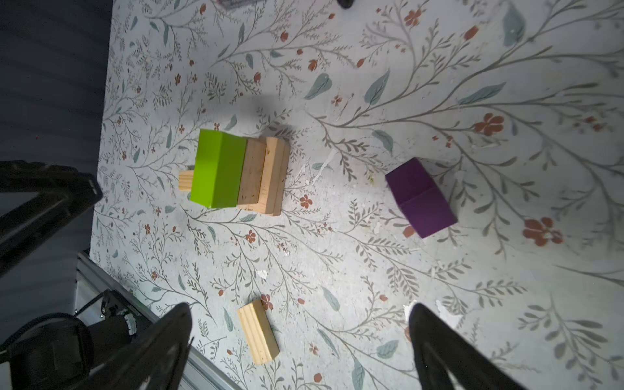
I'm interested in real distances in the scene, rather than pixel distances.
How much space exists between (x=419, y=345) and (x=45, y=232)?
0.181 m

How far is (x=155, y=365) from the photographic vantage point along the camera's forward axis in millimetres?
67

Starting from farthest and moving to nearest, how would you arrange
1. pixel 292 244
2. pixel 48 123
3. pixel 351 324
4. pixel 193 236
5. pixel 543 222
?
pixel 48 123
pixel 193 236
pixel 292 244
pixel 351 324
pixel 543 222

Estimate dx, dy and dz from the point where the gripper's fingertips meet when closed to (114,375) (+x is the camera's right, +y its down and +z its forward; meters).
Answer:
(-0.045, -0.007, -0.040)

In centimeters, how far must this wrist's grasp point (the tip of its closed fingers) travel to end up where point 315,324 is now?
15.5

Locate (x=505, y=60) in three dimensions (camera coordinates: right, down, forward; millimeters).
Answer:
(148, -87, 157)

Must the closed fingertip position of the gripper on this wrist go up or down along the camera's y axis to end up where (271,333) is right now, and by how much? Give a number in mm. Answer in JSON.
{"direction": "down", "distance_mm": 104}

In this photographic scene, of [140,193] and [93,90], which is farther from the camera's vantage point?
[93,90]

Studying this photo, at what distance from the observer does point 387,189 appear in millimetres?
195

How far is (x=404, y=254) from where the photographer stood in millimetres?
187

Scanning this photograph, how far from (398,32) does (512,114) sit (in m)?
0.109

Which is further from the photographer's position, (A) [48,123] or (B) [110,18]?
(B) [110,18]

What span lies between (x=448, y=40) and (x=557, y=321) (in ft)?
0.658

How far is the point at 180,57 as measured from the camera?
0.356 m

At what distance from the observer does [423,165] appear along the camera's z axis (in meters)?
0.181

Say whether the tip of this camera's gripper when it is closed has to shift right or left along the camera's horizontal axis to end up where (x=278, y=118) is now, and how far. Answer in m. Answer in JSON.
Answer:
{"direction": "left", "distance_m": 0.026}

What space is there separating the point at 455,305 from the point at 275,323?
0.180m

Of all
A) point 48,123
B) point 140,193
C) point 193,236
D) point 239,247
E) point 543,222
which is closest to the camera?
point 543,222

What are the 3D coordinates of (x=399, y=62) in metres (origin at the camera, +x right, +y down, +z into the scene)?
(0.087, -0.106, 0.192)

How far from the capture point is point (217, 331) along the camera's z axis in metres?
0.298

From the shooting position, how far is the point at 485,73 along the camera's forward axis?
0.162 meters

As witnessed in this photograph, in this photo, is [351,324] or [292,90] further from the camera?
[292,90]

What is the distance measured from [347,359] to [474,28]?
0.285 meters

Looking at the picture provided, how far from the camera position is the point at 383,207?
0.644 ft

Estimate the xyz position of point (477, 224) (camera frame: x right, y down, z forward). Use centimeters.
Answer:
(13.2, 2.4, 16.3)

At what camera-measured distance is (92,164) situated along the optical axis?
557mm

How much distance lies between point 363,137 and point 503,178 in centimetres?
10.7
